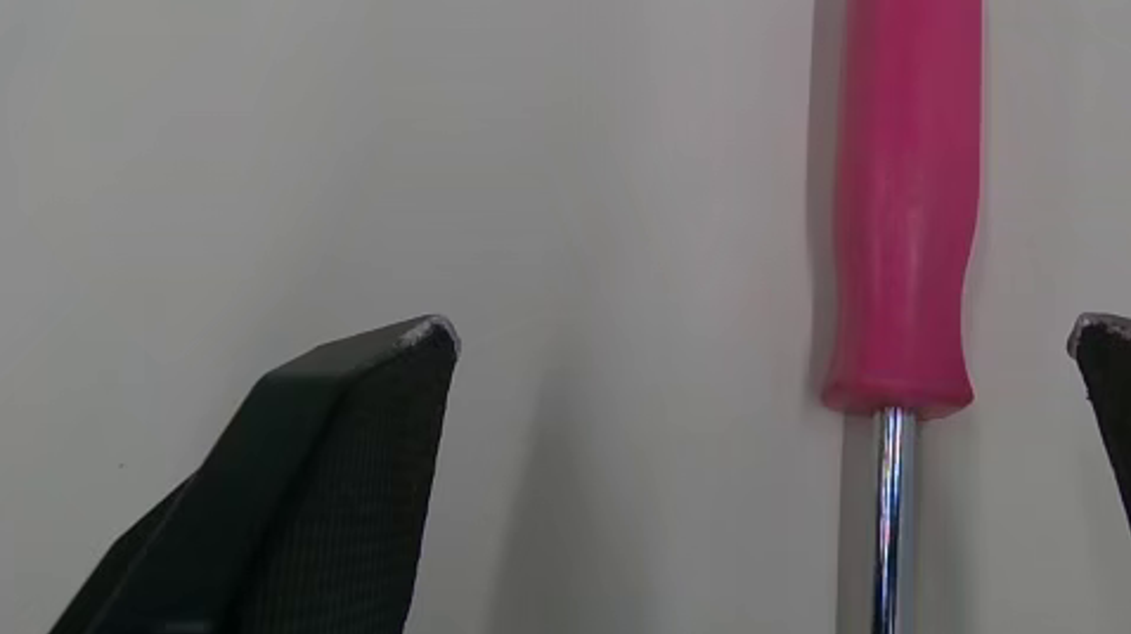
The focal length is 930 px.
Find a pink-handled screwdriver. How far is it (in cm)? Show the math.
Location: (909, 119)
Edges: (832, 350), (963, 354)
Apparent span = √((963 - 832)² + (354 - 350)²) = 131 px
Actual span ≈ 1.7 cm
Distance from the camera = focal length · actual span / apparent span = 930 · 1.7 / 131 = 12.1 cm
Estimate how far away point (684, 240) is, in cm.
13.5
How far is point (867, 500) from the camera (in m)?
0.12
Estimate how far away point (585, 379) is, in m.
0.13
